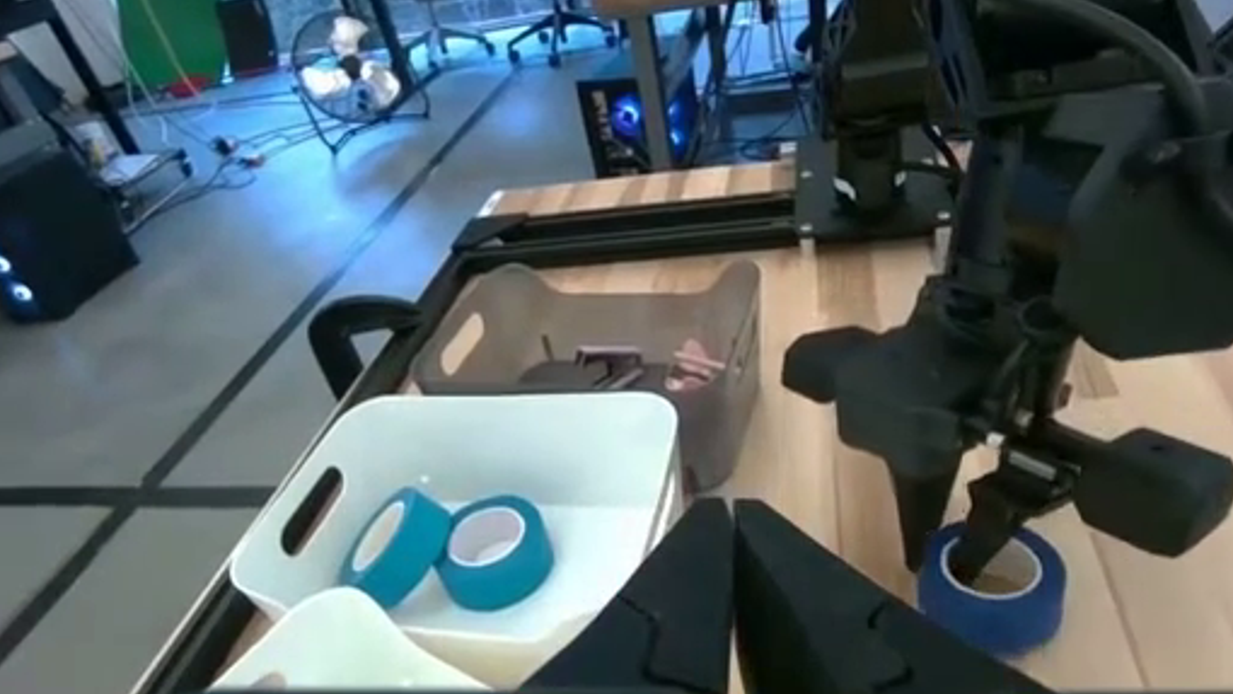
Give me the depth of the blue tape roll near <496, 564>. No need to be exact.

0.39 metres

0.1 metres: is the blue tape roll near <496, 564> wider than that? Answer yes or no.

no

